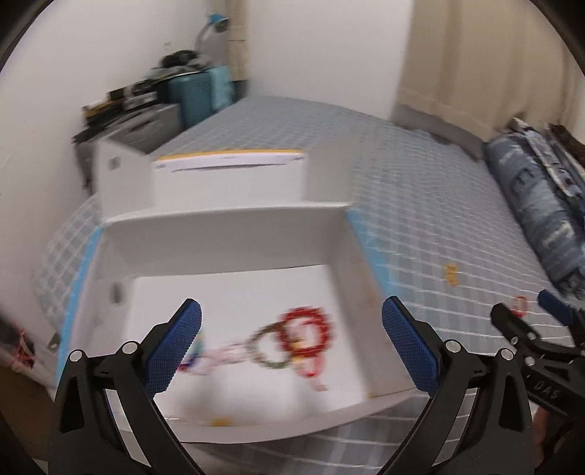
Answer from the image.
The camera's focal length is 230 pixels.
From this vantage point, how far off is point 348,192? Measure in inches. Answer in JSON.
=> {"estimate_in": 11.4}
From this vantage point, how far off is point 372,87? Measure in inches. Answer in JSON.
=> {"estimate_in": 35.8}
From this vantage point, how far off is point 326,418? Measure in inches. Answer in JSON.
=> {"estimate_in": 7.1}
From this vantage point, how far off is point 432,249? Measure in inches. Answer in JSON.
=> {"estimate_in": 16.6}
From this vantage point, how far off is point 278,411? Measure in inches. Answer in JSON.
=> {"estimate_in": 8.0}
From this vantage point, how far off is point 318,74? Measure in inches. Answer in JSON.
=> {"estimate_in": 37.3}
